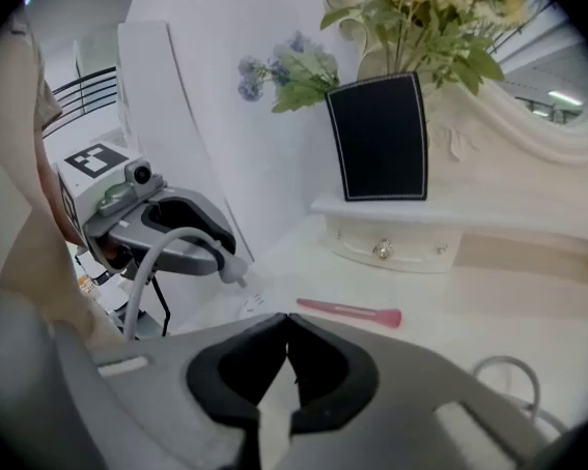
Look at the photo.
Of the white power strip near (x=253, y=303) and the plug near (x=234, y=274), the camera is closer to the plug.
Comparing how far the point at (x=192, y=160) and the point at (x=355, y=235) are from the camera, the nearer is the point at (x=355, y=235).
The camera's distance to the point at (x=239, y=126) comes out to 43.9 cm.
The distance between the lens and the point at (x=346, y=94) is 11.5 cm.
